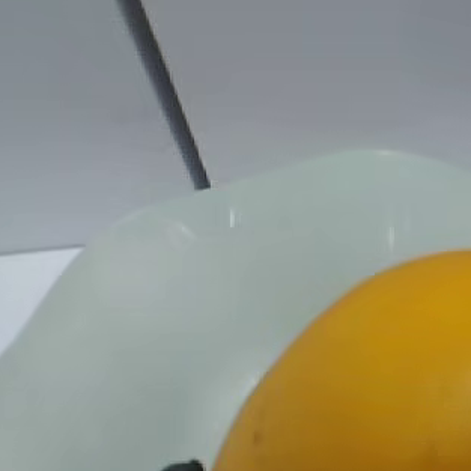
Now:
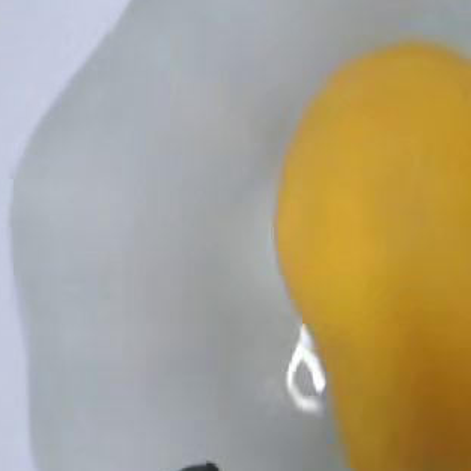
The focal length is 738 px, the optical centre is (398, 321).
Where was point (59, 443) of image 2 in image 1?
out of view
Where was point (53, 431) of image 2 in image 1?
out of view
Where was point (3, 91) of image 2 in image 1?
out of view
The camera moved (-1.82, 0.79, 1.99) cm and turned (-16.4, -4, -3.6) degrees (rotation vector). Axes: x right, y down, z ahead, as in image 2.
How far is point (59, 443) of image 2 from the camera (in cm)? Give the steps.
Same point in image 1: out of view, so can't triangulate
Depth by eye ≈ 19.9 cm
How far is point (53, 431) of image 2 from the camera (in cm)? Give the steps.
Same point in image 1: out of view, so can't triangulate
Depth by eye ≈ 19.9 cm
